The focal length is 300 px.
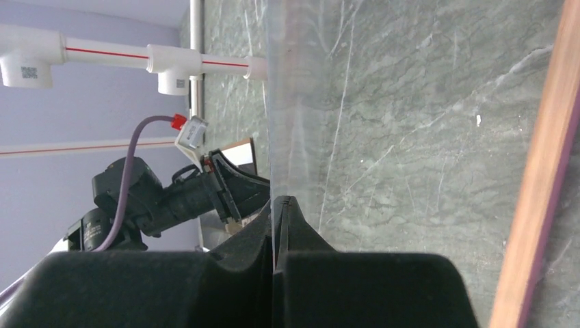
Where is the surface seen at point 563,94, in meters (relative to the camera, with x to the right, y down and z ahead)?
(0.171, -0.043, 0.187)

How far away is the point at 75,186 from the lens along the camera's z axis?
78.4 cm

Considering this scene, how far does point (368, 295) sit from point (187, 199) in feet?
1.335

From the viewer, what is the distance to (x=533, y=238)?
0.203m

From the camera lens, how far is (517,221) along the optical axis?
0.696 ft

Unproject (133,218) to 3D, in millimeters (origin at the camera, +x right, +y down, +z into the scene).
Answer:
(-209, 72, 381)

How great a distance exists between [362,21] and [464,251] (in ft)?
0.815

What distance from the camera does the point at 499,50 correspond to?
0.215 m

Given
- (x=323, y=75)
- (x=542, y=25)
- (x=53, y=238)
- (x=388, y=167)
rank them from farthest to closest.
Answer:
(x=53, y=238) > (x=323, y=75) > (x=388, y=167) > (x=542, y=25)

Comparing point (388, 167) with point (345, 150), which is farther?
point (345, 150)

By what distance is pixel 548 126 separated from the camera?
19.4 centimetres

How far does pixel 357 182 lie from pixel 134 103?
0.781 metres

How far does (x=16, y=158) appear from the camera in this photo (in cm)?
71.9

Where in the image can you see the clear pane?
[290,102]

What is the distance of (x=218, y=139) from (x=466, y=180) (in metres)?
0.577

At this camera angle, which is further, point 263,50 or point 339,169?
point 263,50

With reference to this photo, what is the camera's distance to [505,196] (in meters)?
0.220

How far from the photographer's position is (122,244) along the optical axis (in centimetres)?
37.4
